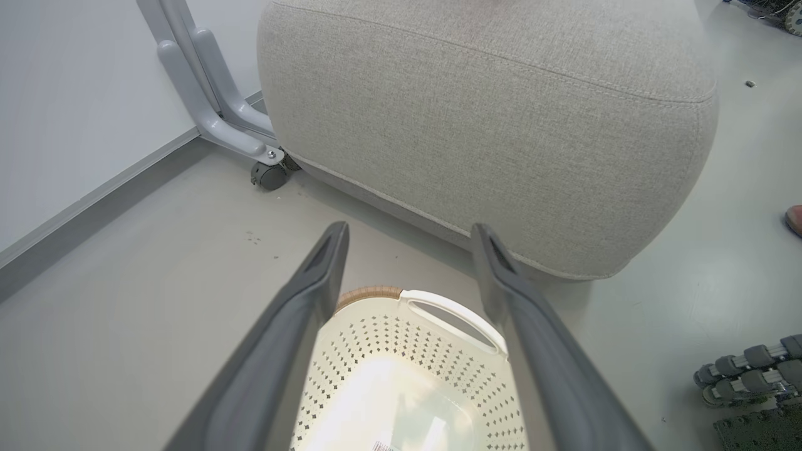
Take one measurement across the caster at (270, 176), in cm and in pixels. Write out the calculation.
Actual span ≈ 6.3 cm
Edges: (251, 174), (286, 179)
Span in pixels = sqrt((286 - 251)^2 + (179 - 174)^2) = 35 px
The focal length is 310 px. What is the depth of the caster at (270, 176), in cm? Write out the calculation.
Depth = focal length * actual span / span in pixels = 310 * 6.3 / 35 = 55.8 cm
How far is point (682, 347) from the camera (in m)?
0.427
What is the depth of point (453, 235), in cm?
43.0
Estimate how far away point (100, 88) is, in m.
0.444
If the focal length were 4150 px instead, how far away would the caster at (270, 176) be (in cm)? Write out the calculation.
Depth = focal length * actual span / span in pixels = 4150 * 6.3 / 35 = 747.0 cm
